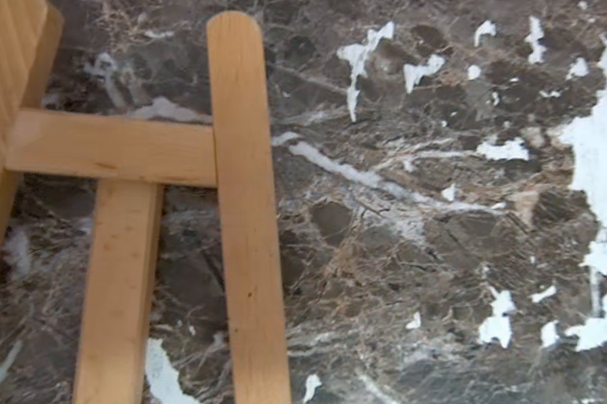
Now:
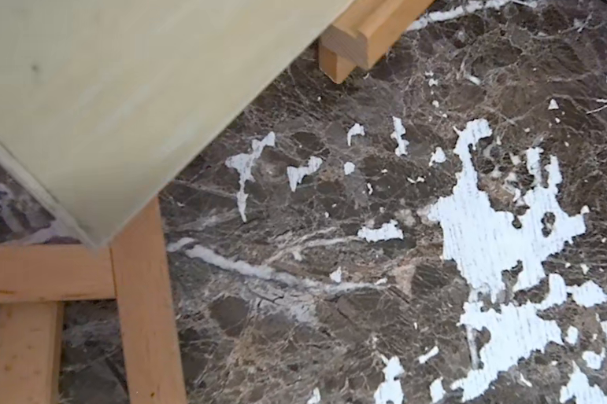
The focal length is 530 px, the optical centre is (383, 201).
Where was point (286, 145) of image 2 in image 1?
[406, 39]
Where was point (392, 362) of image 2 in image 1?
[502, 297]
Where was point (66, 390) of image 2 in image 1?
[162, 277]
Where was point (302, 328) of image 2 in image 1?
[407, 246]
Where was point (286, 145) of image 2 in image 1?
[405, 39]
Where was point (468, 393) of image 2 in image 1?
[583, 342]
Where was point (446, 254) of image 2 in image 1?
[576, 184]
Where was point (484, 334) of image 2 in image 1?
out of view
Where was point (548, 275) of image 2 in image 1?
out of view
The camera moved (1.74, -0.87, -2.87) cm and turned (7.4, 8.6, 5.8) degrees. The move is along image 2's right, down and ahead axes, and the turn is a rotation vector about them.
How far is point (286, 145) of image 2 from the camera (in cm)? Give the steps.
Same point in image 1: (405, 39)
Lens distortion: small, but non-square pixels can throw off triangulation
Depth ≈ 26.1 cm
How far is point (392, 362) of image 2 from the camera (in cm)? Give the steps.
Same point in image 1: (502, 297)
Lens distortion: small, but non-square pixels can throw off triangulation
Depth ≈ 25.2 cm
